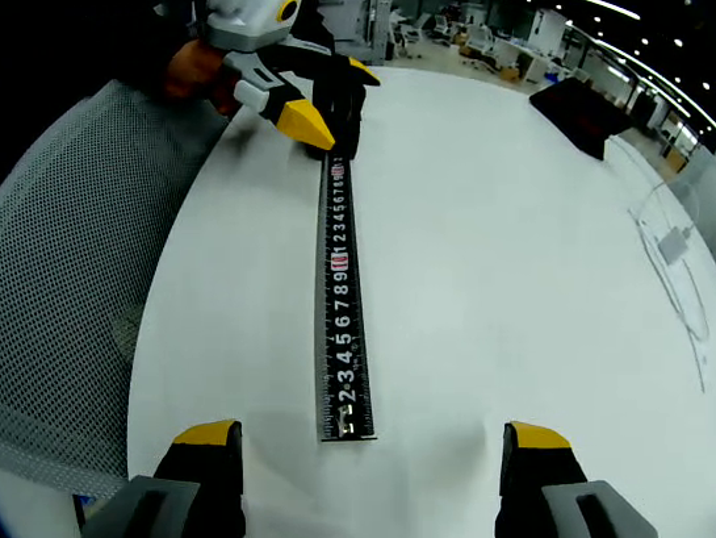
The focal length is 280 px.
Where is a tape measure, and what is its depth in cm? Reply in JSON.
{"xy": [340, 346], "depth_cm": 13.7}
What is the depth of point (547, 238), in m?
0.21
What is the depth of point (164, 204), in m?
0.21
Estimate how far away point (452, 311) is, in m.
0.17
